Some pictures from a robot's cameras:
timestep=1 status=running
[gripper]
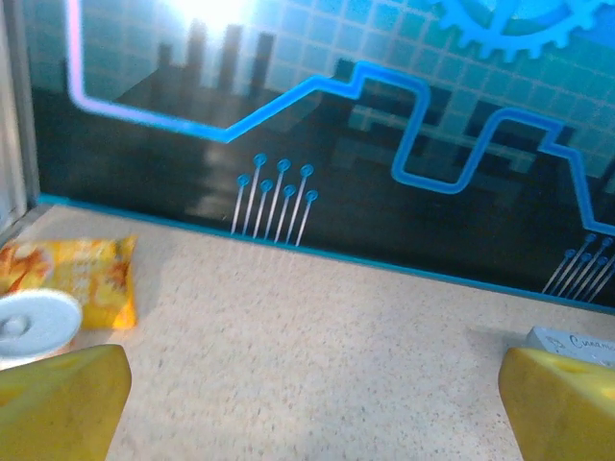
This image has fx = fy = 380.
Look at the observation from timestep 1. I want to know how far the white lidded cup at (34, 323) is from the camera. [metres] About 0.301 metres
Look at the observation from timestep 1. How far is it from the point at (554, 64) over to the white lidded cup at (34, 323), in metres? About 0.688 metres
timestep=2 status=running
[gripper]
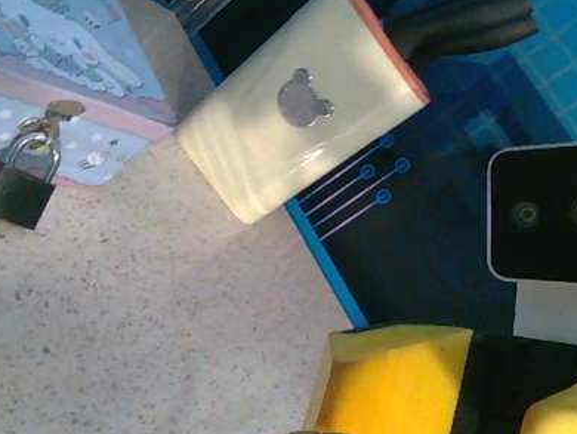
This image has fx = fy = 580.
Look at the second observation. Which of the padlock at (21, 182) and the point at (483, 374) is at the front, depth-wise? The point at (483, 374)
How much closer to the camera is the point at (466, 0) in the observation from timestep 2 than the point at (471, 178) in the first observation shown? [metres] 0.094 metres
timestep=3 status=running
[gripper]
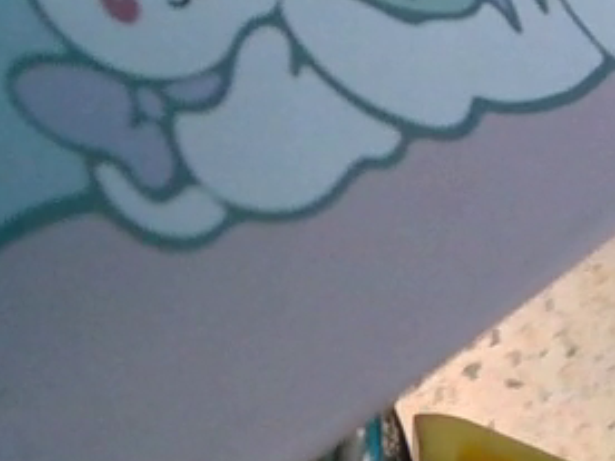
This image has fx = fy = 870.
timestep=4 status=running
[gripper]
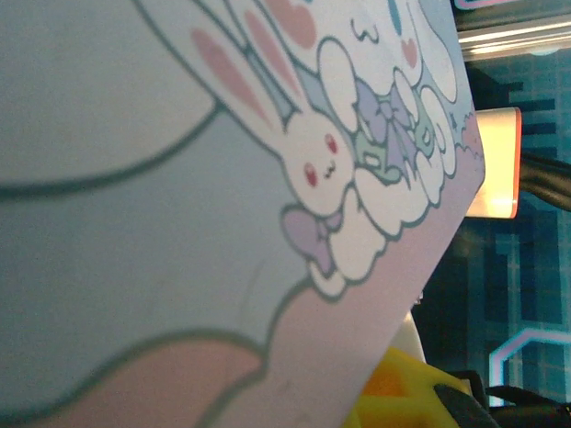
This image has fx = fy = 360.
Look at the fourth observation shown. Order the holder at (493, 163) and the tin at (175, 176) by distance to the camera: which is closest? The tin
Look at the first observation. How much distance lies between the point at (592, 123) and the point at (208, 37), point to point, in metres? About 0.581 metres
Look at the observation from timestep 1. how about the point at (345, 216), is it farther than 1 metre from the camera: No
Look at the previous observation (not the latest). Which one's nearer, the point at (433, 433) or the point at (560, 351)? The point at (433, 433)
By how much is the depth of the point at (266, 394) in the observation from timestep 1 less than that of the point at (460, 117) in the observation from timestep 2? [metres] 0.278 metres
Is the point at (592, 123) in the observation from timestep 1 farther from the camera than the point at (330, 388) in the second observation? Yes
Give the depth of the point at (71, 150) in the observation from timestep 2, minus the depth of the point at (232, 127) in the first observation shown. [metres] -0.195 metres
